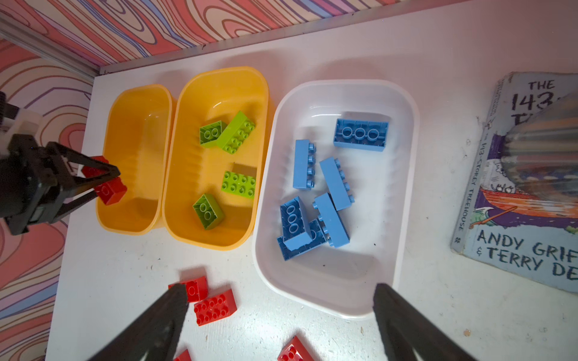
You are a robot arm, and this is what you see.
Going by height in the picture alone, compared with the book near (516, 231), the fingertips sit lower.
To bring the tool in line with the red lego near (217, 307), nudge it left.
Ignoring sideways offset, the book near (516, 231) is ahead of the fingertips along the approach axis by 3.8 inches.
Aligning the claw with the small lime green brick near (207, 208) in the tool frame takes 4.5 inches left and 4.1 inches down.
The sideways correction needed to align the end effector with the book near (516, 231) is 9.5 inches right.
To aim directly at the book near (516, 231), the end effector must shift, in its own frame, down.
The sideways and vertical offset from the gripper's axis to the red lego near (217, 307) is 3.6 inches left and 8.7 inches down.
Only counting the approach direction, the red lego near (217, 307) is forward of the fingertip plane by 5.4 inches.
